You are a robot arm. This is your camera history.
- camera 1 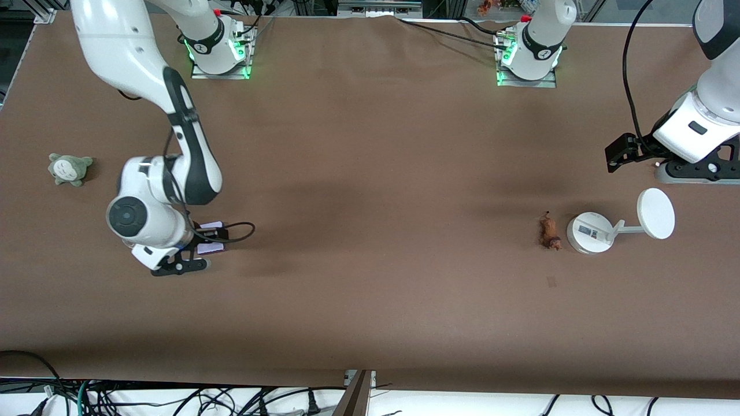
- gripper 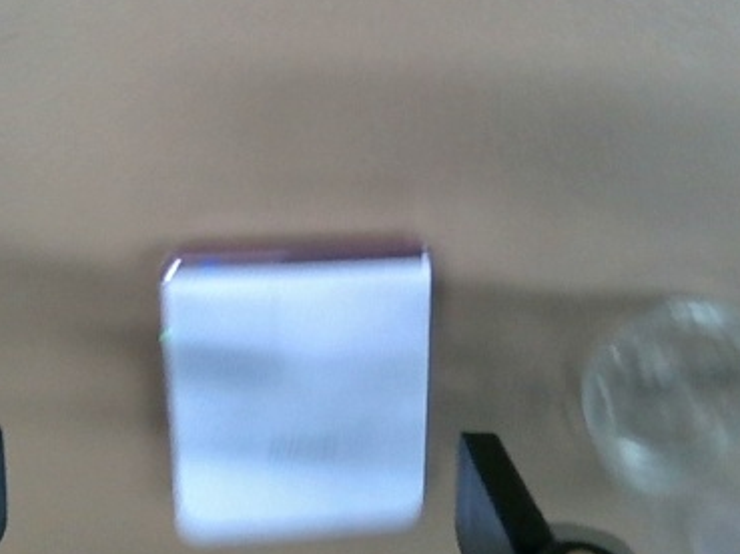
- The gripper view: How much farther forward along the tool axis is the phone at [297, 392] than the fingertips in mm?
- 60mm.
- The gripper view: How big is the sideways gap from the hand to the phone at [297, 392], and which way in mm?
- Right by 14mm.
